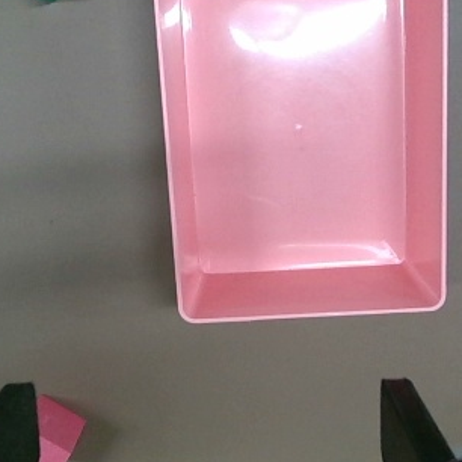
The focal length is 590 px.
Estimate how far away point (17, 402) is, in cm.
13.9
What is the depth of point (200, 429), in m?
0.66
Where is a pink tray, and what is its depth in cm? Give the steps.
Position in the image: (426, 136)
Edges: (165, 139), (445, 123)
Apparent size = sqrt((445 - 165)^2 + (139 - 123)^2) = 280 px
True size ≈ 24.6 cm
Distance = focal length * true size / apparent size = 590 * 24.6 / 280 = 51.8 cm
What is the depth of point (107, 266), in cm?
62.8
